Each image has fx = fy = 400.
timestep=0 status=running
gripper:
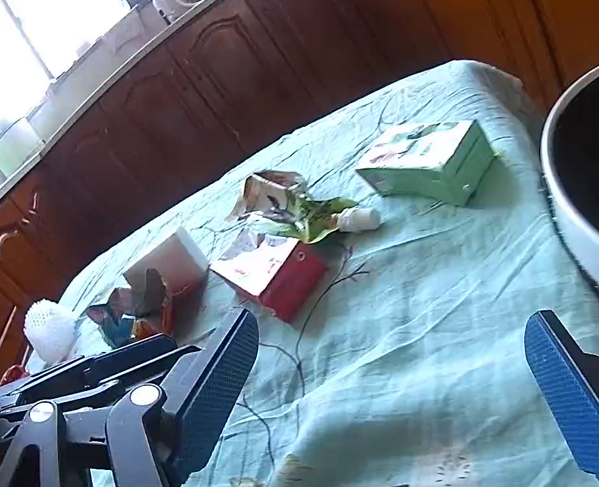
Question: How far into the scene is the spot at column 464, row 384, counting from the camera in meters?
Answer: 0.152

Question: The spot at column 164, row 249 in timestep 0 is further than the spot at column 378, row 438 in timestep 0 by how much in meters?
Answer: 0.196

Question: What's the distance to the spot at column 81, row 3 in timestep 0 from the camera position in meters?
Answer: 1.718

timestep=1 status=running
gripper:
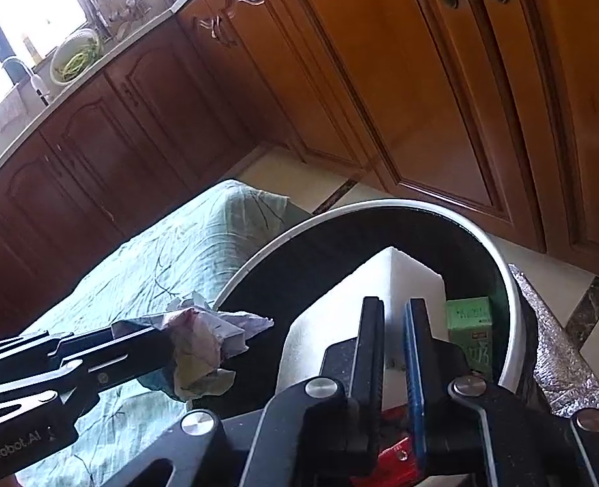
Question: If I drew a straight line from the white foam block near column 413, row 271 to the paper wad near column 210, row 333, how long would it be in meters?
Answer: 0.092

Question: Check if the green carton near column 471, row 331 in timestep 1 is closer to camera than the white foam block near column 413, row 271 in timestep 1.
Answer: no

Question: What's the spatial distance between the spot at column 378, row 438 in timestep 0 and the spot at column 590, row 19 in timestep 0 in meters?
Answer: 0.714

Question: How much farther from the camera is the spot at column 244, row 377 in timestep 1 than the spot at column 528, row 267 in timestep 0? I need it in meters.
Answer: 0.091

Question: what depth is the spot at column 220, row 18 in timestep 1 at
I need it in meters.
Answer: 1.027

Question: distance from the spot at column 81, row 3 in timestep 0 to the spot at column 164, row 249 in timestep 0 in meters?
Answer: 2.201

